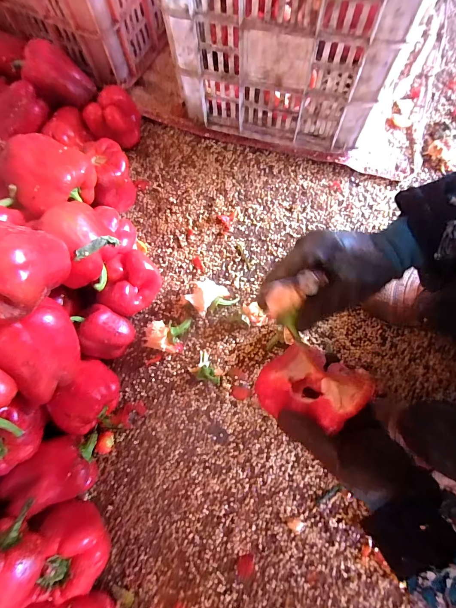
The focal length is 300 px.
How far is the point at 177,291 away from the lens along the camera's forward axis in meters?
0.498

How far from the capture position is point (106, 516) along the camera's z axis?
419 mm

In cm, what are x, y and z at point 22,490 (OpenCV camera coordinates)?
(-24.5, 22.2, 36.1)

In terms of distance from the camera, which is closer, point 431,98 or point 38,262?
point 38,262

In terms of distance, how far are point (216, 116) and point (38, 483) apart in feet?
2.011

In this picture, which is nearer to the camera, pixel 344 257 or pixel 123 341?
pixel 344 257

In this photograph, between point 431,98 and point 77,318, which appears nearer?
point 77,318

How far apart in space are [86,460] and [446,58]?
958mm

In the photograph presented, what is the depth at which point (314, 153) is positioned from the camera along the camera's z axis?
0.539m

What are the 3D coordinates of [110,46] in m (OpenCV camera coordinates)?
(-0.204, -0.446, 0.524)

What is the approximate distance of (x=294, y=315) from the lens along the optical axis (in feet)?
0.884

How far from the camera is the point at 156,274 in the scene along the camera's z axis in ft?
1.505

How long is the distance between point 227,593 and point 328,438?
0.298 m

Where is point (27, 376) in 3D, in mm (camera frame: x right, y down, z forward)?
(-221, 80, 334)

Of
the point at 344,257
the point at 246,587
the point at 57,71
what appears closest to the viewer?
the point at 344,257

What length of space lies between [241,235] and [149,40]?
0.438 metres

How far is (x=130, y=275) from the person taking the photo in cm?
44.3

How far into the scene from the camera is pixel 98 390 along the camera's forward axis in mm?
409

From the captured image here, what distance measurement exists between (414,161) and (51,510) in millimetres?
772

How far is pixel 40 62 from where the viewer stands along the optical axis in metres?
0.455

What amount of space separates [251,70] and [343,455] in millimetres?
515

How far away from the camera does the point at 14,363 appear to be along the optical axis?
325mm

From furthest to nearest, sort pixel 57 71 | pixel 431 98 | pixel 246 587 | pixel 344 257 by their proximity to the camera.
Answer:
pixel 431 98
pixel 57 71
pixel 246 587
pixel 344 257
